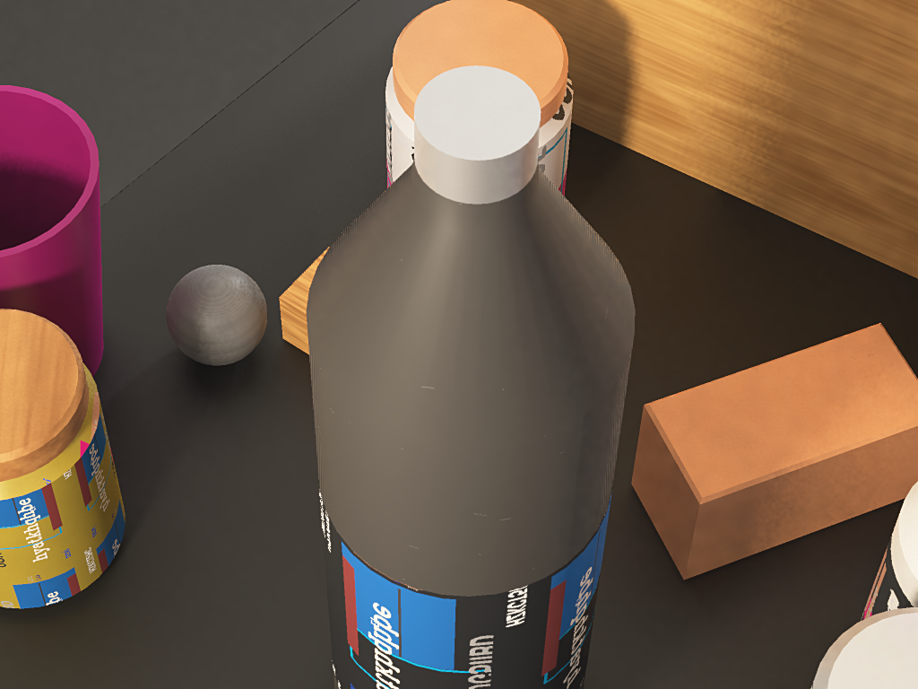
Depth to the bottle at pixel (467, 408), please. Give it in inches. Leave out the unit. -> 20.4
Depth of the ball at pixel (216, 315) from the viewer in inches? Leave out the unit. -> 31.1
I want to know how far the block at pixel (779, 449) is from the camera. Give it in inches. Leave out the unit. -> 28.9
